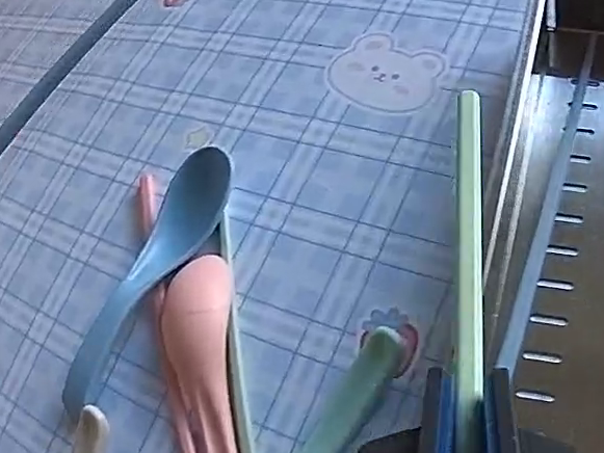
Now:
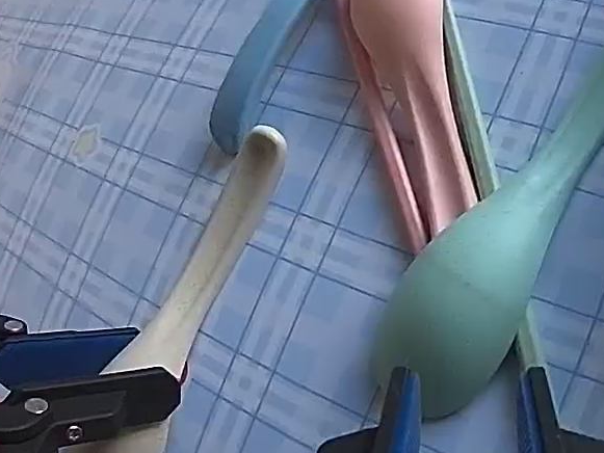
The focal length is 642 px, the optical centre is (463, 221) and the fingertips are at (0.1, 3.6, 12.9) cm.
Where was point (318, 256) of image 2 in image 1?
out of view
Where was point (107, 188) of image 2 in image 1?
out of view
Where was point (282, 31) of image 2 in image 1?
[115, 328]
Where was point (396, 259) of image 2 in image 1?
out of view
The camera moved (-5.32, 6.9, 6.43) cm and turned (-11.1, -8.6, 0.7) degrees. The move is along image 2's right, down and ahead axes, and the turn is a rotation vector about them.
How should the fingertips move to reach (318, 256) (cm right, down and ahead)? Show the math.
In image 1: out of view, so can't triangulate
Estimated depth ≈ 20.2 cm
Right of the camera = (x − centre x) × depth / focal length = (318 − 463) × 20.2 / 642 = -4.6 cm
Down from the camera = (y − centre y) × depth / focal length = (256 − 221) × 20.2 / 642 = 1.1 cm
From the fingertips = (right, down, depth) − fingertips = (-4.6, 1.1, 20.2) − (0.1, 3.6, 12.9) = (-4.7, -2.5, 7.3) cm
Is that point where the fingertips would close? no
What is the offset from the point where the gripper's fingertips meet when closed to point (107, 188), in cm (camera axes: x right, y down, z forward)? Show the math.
In image 1: out of view, so can't triangulate
Estimated depth ≈ 23.9 cm
Right of the camera ≈ -14.9 cm
Down from the camera ≈ -1.4 cm
From the fingertips = (right, down, depth) − fingertips = (-14.9, -1.4, 23.9) − (0.1, 3.6, 12.9) = (-15.0, -5.0, 11.0) cm
Is that point where the fingertips would close? no
